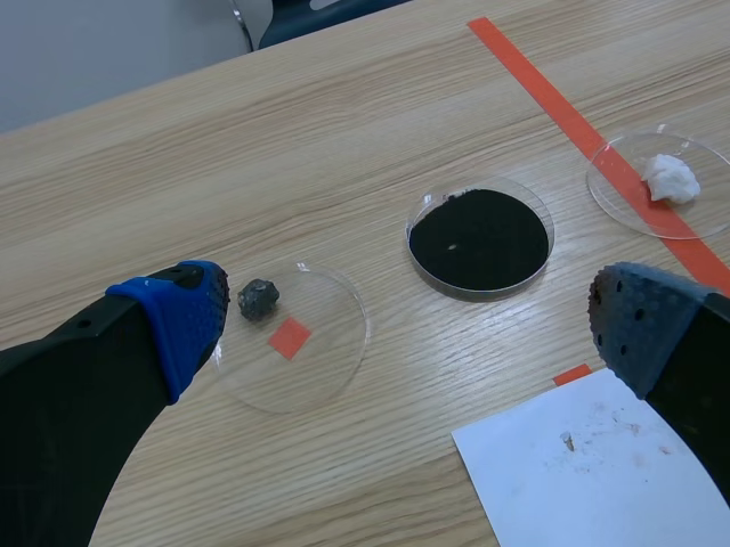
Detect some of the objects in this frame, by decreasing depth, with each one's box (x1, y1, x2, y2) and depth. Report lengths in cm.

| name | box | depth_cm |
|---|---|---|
| clear petri dish | [405, 175, 554, 302] | 30.2 |
| black powder | [409, 189, 549, 291] | 27.7 |
| white cotton ball | [642, 154, 700, 204] | 27.1 |
| clear petri dish | [586, 124, 730, 239] | 26.9 |
| clear petri dish | [213, 262, 370, 414] | 25.4 |
| dark gray rock | [237, 279, 279, 321] | 25.4 |
| white paper sheet | [453, 369, 730, 547] | 20.8 |

